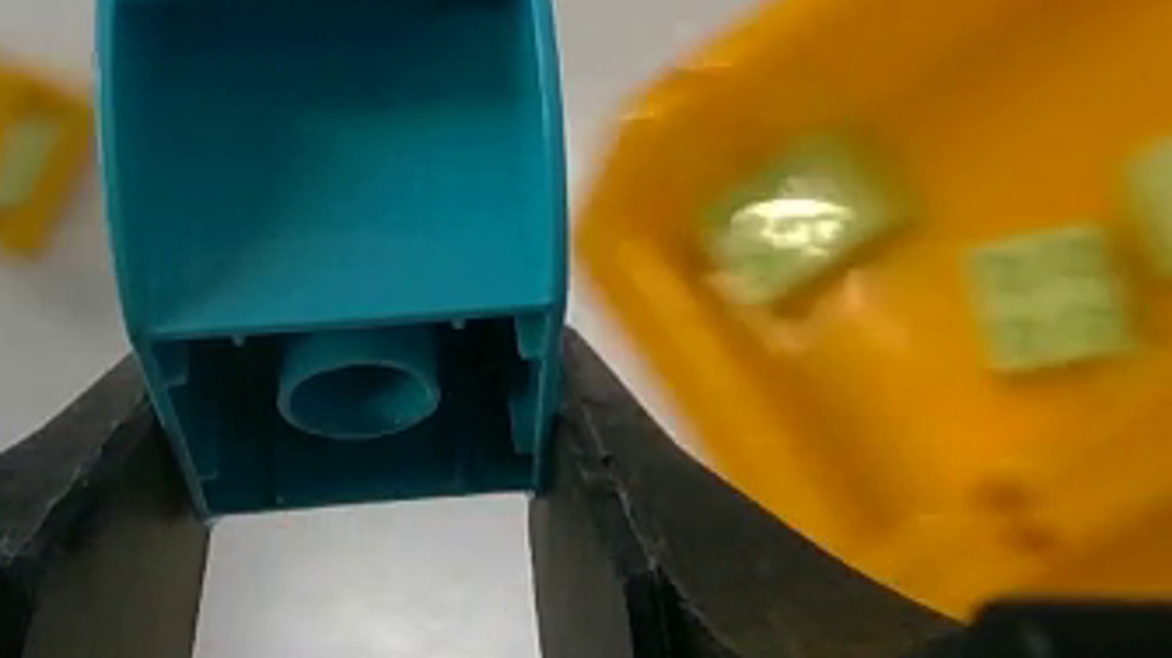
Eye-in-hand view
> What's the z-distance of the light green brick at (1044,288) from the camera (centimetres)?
Approx. 32.0 centimetres.
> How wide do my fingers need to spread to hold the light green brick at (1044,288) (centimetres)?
Approx. 3.2 centimetres.
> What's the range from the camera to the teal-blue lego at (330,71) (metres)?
Approx. 0.101 metres.
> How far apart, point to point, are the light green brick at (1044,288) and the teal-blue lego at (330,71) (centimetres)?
Approx. 26.9 centimetres.
